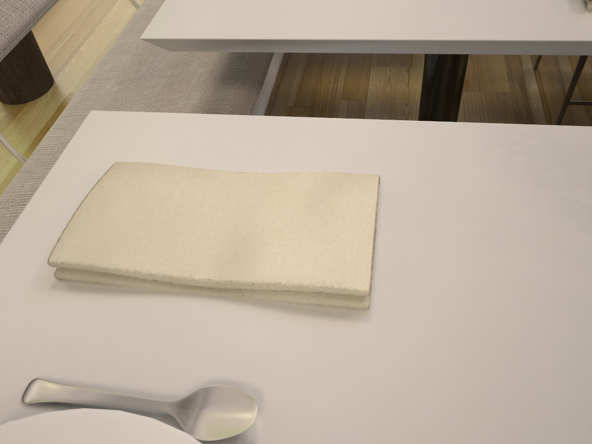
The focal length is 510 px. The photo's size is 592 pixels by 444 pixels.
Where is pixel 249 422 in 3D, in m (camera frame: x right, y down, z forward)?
(-0.03, 0.15, 0.34)

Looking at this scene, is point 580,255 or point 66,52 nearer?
point 580,255

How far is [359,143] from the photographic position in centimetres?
53

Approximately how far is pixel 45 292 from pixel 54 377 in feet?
0.27

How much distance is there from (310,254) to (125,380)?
17 cm

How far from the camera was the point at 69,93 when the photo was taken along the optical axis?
2.01 m

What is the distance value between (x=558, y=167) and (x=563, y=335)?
0.18 metres

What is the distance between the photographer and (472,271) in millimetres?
417

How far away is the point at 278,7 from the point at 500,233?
478mm

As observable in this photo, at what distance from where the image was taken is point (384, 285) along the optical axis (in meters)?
0.42

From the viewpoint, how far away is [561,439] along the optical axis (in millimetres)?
327

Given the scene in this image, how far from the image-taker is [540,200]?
459mm

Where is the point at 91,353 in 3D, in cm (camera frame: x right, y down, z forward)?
(-16, 12, 40)

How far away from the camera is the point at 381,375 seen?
1.20 feet

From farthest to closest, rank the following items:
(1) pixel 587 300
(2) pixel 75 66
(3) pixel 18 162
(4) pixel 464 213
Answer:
(2) pixel 75 66
(3) pixel 18 162
(4) pixel 464 213
(1) pixel 587 300

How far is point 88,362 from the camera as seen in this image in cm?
39

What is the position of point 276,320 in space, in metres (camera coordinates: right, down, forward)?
(-0.02, 0.09, 0.40)

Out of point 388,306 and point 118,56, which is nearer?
point 388,306

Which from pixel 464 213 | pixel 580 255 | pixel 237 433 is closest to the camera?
pixel 237 433

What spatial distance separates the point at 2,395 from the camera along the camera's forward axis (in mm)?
383

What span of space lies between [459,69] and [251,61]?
19.0 inches

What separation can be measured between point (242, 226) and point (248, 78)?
0.69 metres

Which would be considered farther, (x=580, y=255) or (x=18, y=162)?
(x=18, y=162)
